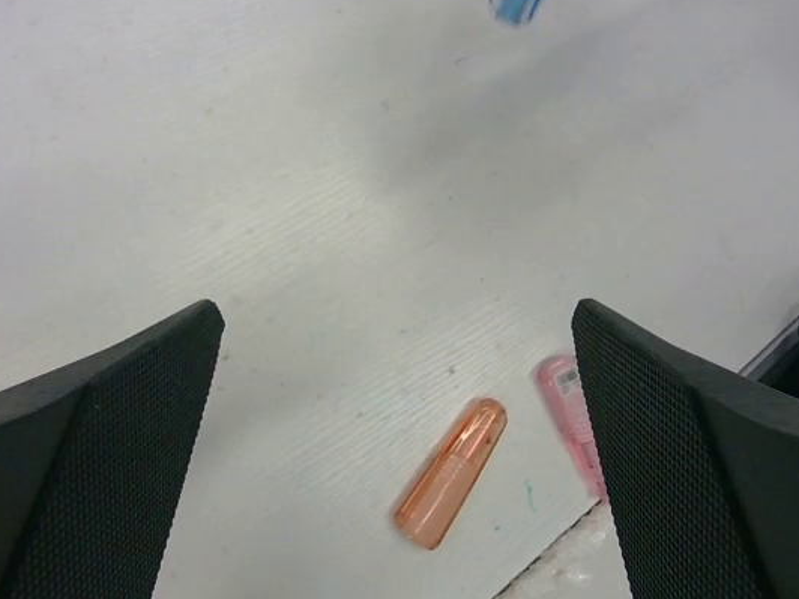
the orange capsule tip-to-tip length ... 0.083 metres.
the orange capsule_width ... 0.025 metres.
